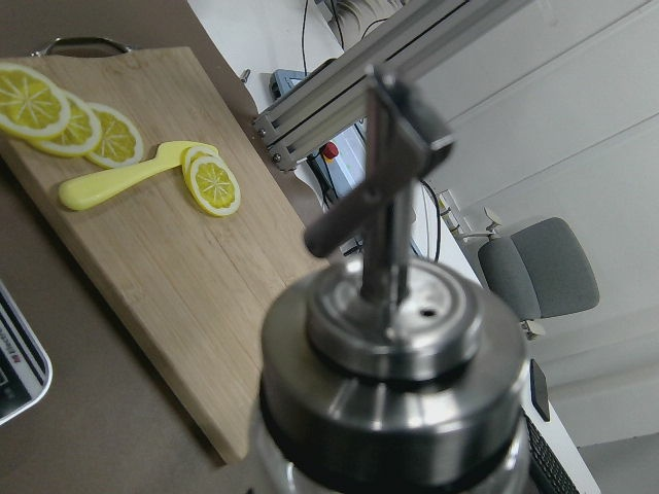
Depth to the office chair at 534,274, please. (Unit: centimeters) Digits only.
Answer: 215.5
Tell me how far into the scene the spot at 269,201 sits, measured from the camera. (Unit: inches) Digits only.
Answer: 19.5
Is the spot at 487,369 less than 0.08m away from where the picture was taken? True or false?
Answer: False
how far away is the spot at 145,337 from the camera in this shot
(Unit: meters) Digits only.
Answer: 0.330
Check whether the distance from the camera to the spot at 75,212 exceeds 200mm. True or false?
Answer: True
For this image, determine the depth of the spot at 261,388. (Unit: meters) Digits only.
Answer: 0.176
